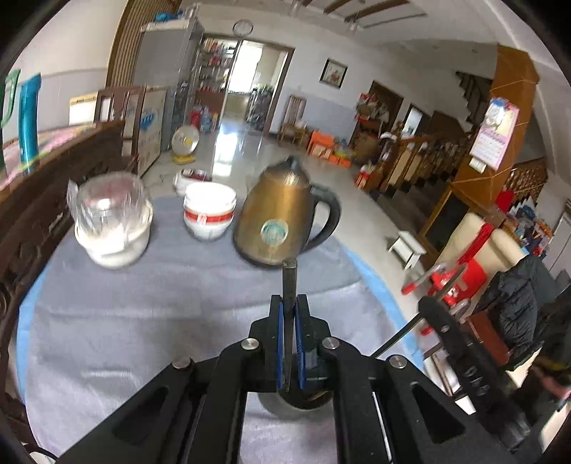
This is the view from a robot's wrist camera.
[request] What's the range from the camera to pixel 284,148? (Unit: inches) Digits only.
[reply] 148.0
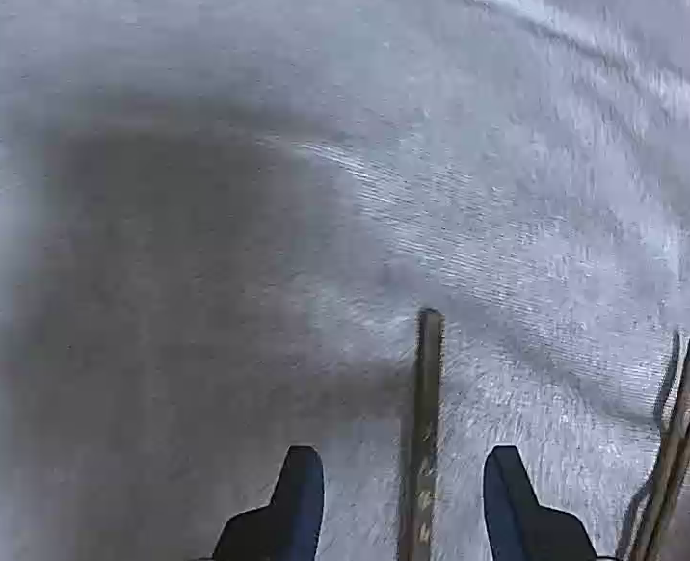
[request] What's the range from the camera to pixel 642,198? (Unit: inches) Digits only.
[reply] 9.2
